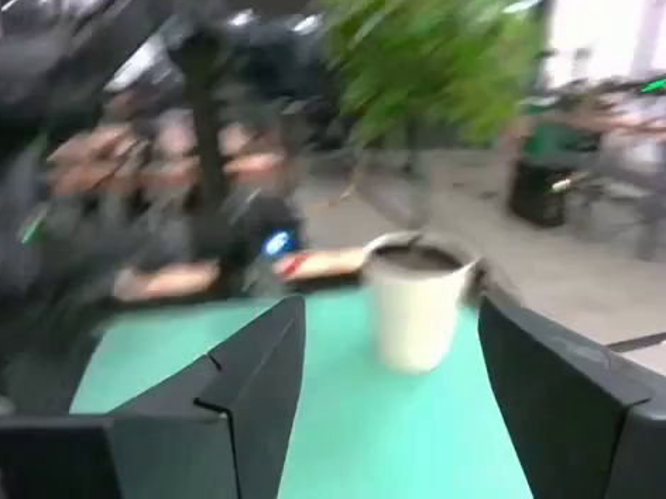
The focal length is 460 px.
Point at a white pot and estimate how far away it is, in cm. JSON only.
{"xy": [416, 296], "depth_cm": 52.0}
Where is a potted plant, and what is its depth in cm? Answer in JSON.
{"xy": [429, 52], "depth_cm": 42.0}
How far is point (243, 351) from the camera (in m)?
0.075
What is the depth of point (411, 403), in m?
0.519
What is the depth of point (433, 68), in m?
0.433
